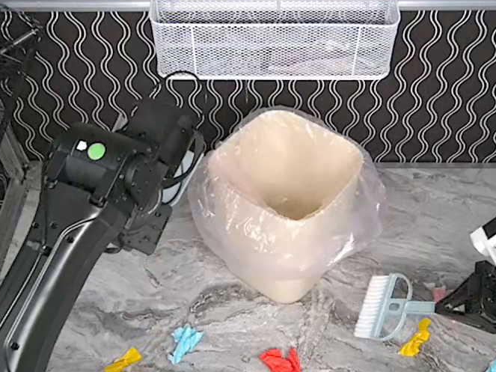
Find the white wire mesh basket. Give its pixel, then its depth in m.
(304, 32), 1.041 m
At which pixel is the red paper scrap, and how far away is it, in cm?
(286, 367), 91.3 cm
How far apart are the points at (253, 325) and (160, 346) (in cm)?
16.6
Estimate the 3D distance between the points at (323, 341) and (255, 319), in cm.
12.6
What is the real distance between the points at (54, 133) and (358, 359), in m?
0.781
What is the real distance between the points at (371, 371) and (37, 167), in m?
0.837
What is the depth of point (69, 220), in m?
0.464
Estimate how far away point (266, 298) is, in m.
1.009
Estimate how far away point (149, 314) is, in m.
0.998
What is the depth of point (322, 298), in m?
1.022
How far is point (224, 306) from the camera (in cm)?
101.9
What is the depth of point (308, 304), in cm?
101.2
